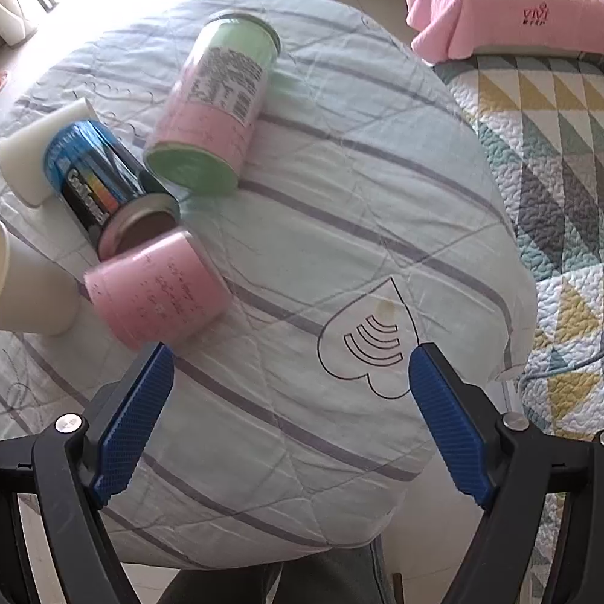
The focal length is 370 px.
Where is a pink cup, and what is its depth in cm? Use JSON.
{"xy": [163, 289], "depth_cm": 18.7}
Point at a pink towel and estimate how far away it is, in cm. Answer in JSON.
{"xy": [465, 5], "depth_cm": 54.9}
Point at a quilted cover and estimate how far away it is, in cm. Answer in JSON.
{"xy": [361, 240], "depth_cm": 23.5}
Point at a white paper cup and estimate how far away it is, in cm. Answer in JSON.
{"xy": [22, 289], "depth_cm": 18.5}
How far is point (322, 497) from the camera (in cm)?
18.7
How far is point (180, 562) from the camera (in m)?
0.18
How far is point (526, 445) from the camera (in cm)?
6.2
